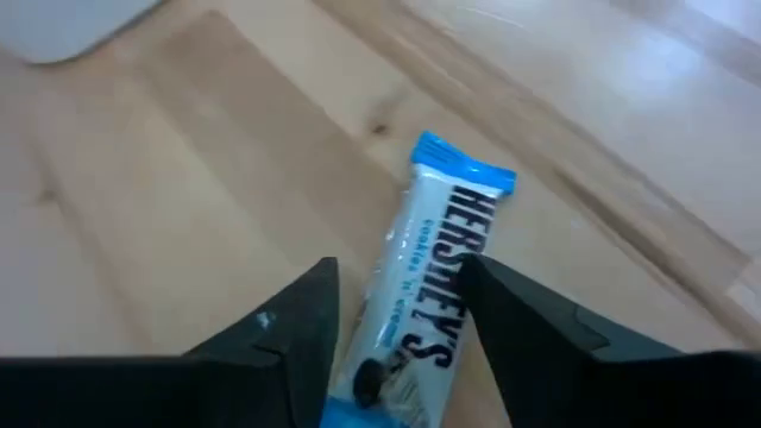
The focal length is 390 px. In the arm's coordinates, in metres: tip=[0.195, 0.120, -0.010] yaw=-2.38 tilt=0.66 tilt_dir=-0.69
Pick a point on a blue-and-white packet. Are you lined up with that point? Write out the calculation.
Blue-and-white packet: at (446, 238)
Where the gripper would land if it went straight down: (415, 275)
Offset right in the image ≈ 0.009 m
Offset up in the image ≈ 0.011 m
Image right, in the arm's axes = (cos(yaw), sin(yaw)) = (cos(-2.38), sin(-2.38)) = (-0.724, -0.690)
Image up, in the arm's axes = (-sin(yaw), cos(yaw)) = (0.690, -0.724)
Move = offset right × image right + offset up × image up = 0.009 × (-0.724, -0.690) + 0.011 × (0.690, -0.724) = (0.001, -0.014) m
New position = tip + move = (0.195, 0.120) + (0.001, -0.014) = (0.196, 0.106) m
Distance to move = √(0.001² + (-0.014)²) = 0.014 m
Lined up (within 0.02 m)? 0.014 < 0.02, so yes
